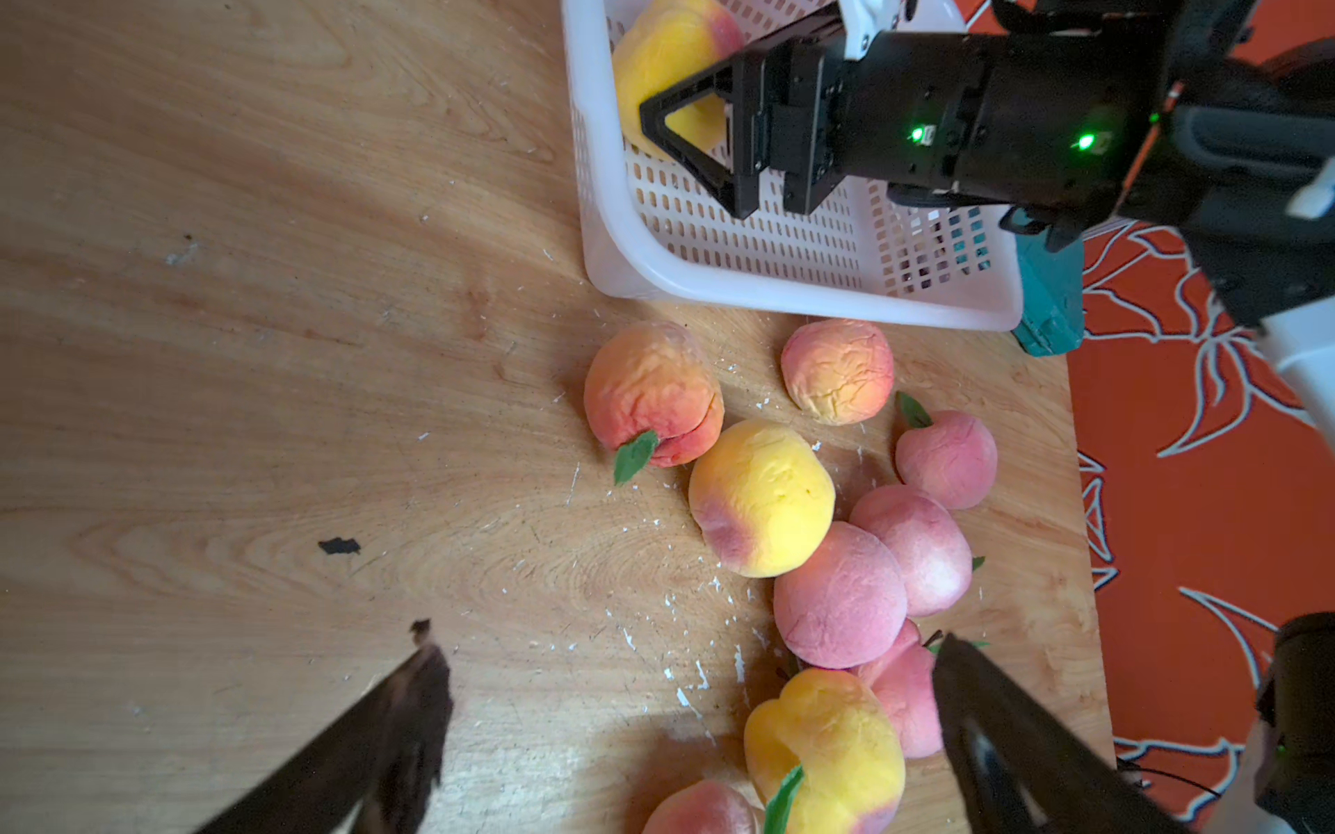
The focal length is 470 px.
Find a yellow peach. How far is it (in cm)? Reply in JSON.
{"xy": [762, 488], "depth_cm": 23.1}
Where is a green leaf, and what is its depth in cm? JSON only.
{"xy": [633, 456], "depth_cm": 22.9}
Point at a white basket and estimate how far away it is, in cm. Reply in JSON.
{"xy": [869, 258], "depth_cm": 41.9}
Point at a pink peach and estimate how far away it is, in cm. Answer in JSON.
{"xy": [897, 513], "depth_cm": 30.8}
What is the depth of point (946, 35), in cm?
18.7
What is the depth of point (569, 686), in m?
0.228
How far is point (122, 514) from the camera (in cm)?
15.8
